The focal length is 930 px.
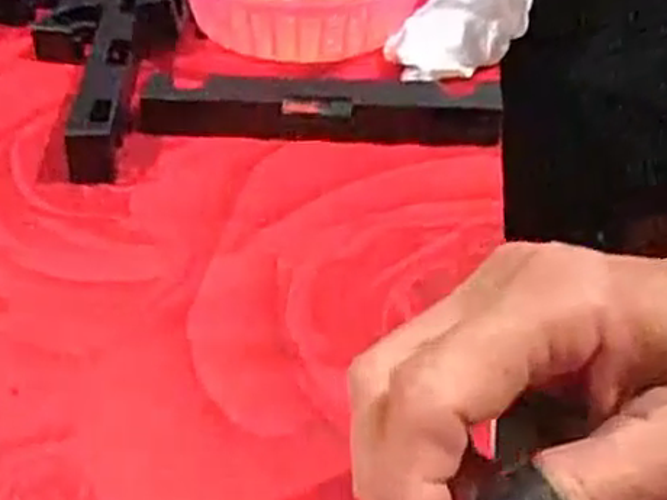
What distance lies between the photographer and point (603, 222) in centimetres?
80.6

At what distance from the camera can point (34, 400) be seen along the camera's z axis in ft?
1.145

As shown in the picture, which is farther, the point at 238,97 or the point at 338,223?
the point at 238,97

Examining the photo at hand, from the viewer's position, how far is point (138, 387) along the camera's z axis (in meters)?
0.359

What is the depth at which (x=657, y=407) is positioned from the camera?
228mm

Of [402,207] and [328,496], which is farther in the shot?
[402,207]

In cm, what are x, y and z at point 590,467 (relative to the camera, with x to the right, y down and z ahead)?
(5.9, 5.0, 22.1)

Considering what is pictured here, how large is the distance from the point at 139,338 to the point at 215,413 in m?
0.054

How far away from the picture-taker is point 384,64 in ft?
1.900

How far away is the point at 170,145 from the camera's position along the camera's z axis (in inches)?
19.92

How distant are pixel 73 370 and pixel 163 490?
0.239 feet

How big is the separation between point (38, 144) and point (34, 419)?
0.201 meters

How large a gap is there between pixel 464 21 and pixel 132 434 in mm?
337

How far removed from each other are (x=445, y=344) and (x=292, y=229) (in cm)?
22.6

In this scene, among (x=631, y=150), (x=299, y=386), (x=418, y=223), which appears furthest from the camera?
(x=631, y=150)

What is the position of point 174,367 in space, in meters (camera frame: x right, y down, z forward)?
(-0.064, 0.047, 0.369)

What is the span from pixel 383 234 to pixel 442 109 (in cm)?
9.6

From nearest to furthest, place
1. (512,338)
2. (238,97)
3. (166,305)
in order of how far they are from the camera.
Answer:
1. (512,338)
2. (166,305)
3. (238,97)

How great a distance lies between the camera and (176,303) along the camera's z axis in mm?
398

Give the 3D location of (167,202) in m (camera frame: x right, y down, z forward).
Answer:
(-0.084, -0.024, 0.465)

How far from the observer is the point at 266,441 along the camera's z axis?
33.8cm

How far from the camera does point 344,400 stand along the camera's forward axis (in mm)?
352

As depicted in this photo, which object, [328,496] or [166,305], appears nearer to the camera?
[328,496]
